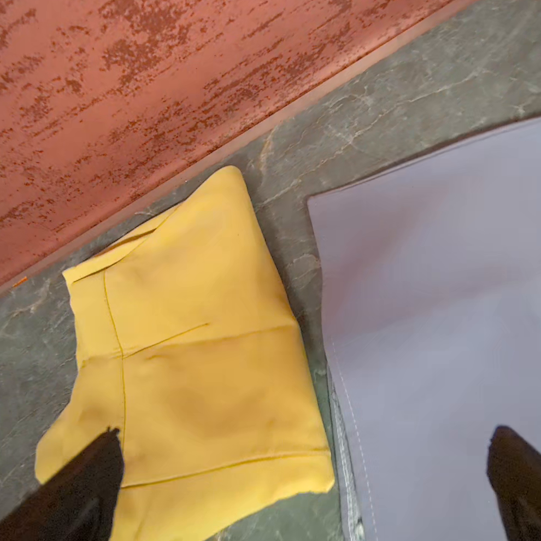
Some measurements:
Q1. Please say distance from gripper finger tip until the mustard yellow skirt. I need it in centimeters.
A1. 20.1 cm

